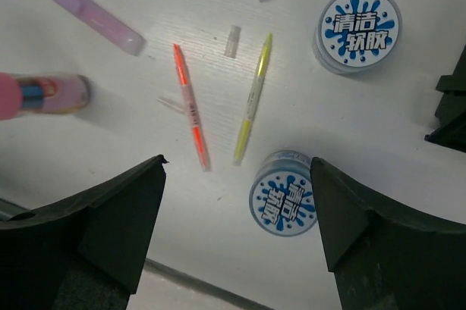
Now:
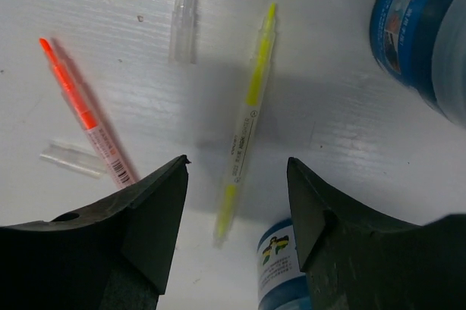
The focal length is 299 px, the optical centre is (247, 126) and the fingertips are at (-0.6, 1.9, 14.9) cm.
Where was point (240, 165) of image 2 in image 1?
[251, 108]
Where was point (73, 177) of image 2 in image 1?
[168, 113]
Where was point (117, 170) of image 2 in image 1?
[191, 108]
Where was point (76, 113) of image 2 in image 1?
[179, 76]
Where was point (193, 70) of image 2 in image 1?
[234, 60]
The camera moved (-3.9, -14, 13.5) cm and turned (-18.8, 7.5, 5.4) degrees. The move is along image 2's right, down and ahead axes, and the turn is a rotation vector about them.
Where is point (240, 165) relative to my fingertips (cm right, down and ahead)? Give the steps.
Match in image 1: (251, 108)
Lens distortion: small
Corrected for the turn = (251, 108) rotated by (18.8, -7.5, -5.4) degrees = (203, 5)
Parallax in y = 5 − 165 = -160 px
Pixels from centre = 5 − 126 = -121 px
Depth = (focal length × move down − pixels from centre × move ahead) ÷ parallax = (299 × (-14) − (-121) × 13.5) ÷ (-160) = (-4186 − (-1633.5)) ÷ (-160) = -2552.5 ÷ (-160) = 16.0 cm
Right of the camera = (x − centre x) × depth ÷ focal length = (240 − 247) × 16.0 ÷ 299 = -0.4 cm
Down from the camera = (y − centre y) × depth ÷ focal length = (165 − 126) × 16.0 ÷ 299 = 2.1 cm
From the fingertips = (right, down, depth) − fingertips = (-0.4, 2.1, 16.0) − (-0.6, 1.9, 14.9) = (0.2, 0.2, 1.1) cm
Between the fingers? maybe
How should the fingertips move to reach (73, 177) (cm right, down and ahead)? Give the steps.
Match in image 1: (168, 113)
Lens distortion: small
Corrected for the turn = (168, 113) rotated by (18.8, -7.5, -5.4) degrees = (111, 17)
Parallax in y = 17 − 177 = -160 px
Pixels from centre = 17 − 126 = -109 px
Depth = (focal length × move down − pixels from centre × move ahead) ÷ parallax = (299 × (-14) − (-109) × 13.5) ÷ (-160) = (-4186 − (-1471.5)) ÷ (-160) = -2714.5 ÷ (-160) = 17.0 cm
Right of the camera = (x − centre x) × depth ÷ focal length = (73 − 247) × 17.0 ÷ 299 = -9.9 cm
Down from the camera = (y − centre y) × depth ÷ focal length = (177 − 126) × 17.0 ÷ 299 = 2.9 cm
From the fingertips = (right, down, depth) − fingertips = (-9.9, 2.9, 17.0) − (-0.6, 1.9, 14.9) = (-9.3, 1.0, 2.1) cm
Between the fingers? no
